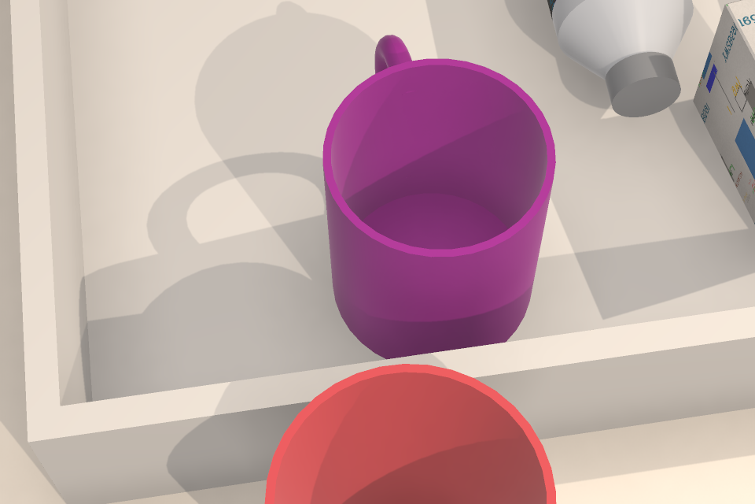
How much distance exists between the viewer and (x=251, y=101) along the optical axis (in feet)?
2.143

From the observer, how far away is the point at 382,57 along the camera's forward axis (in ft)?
1.898

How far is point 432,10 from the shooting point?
676 mm

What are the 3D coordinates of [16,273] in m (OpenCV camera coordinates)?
(-0.155, 0.009, 0.616)

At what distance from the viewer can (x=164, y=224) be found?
2.046 ft

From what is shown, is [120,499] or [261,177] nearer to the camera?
[120,499]

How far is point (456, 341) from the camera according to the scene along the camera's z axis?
0.567 meters

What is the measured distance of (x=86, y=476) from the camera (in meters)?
0.539

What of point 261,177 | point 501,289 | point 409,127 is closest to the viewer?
point 501,289

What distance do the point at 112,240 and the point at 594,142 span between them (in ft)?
0.712

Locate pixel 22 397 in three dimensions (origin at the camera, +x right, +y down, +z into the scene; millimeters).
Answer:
(-146, 60, 590)

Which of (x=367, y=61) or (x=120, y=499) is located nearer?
(x=120, y=499)

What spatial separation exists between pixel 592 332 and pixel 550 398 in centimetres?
3.6

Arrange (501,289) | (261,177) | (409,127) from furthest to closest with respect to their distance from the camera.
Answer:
(261,177)
(409,127)
(501,289)

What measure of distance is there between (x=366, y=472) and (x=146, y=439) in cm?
8.1

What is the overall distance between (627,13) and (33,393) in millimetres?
291

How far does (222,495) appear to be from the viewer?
0.569 meters

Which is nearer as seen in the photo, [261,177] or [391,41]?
[391,41]

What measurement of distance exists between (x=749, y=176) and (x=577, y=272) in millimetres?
84

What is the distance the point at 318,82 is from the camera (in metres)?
0.658

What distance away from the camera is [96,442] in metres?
0.510

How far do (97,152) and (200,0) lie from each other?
94 millimetres

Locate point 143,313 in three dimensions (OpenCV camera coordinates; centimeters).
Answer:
(-9.8, 2.6, 60.4)
